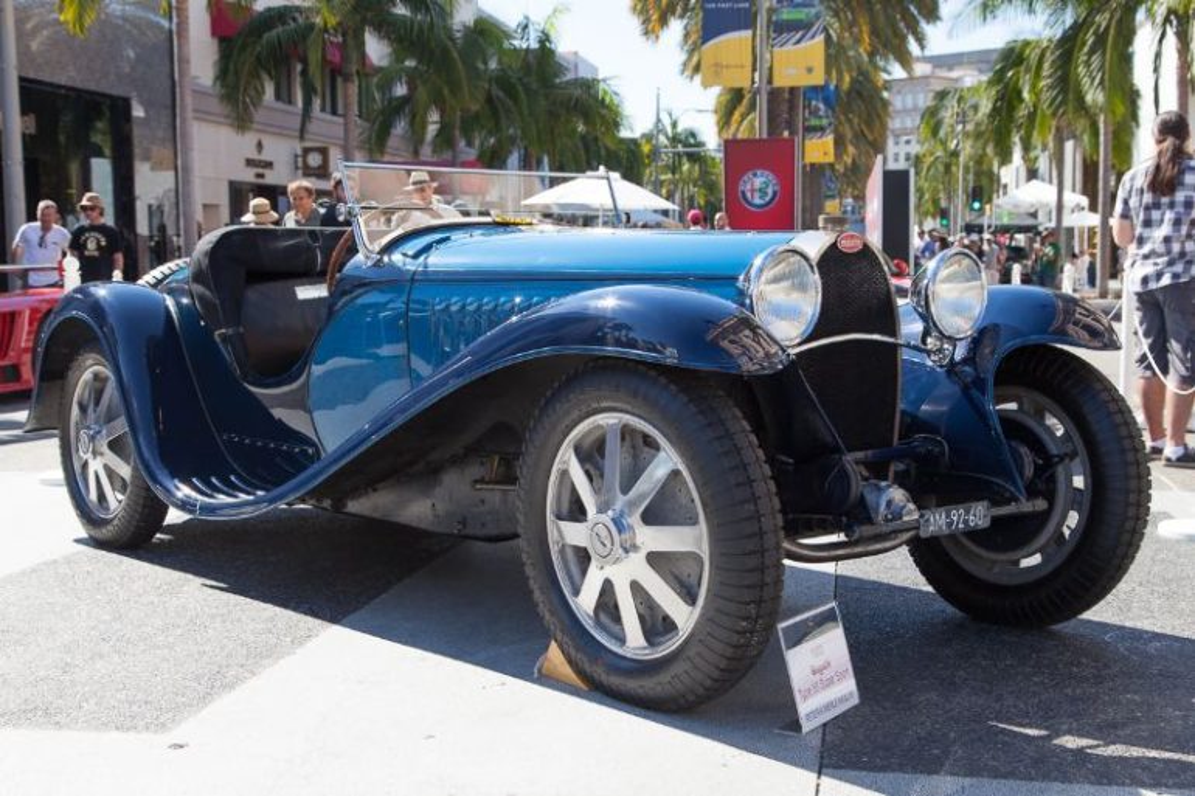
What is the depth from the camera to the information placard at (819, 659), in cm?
329.7
